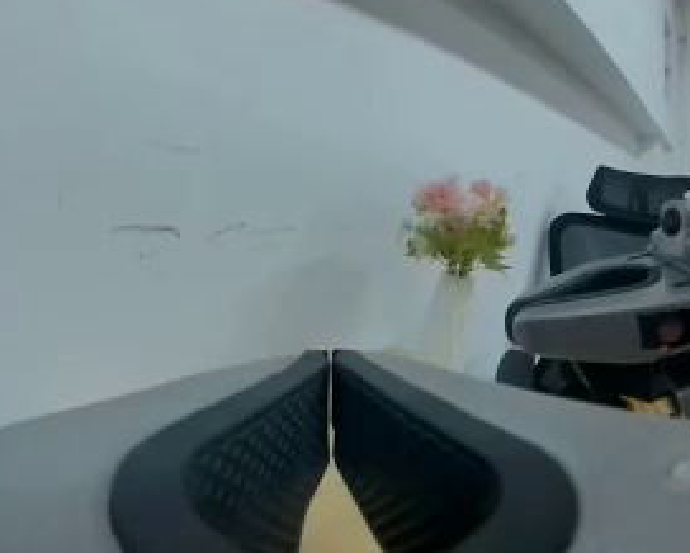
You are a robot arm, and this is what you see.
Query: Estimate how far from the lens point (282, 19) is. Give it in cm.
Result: 42
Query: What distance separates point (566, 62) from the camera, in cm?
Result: 98
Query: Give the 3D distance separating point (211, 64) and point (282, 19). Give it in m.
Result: 0.12
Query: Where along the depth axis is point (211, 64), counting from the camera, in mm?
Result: 390
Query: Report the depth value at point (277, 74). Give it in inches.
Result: 18
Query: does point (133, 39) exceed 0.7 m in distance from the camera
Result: no
